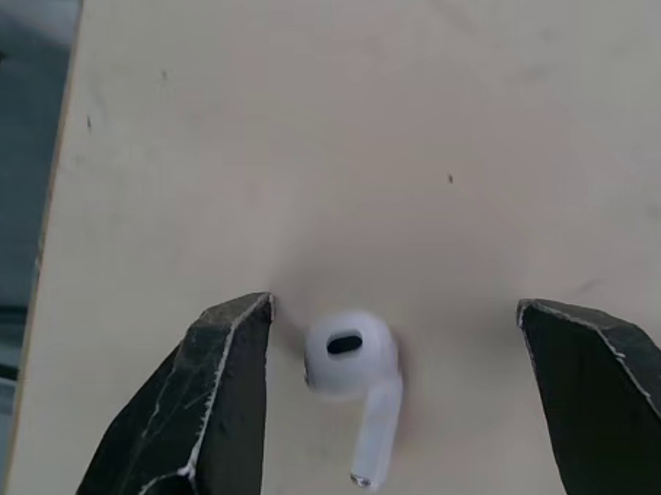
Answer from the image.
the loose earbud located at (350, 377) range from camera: 0.10 m
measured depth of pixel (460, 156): 0.10 m
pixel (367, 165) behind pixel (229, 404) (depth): 0.03 m
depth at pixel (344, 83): 0.10 m
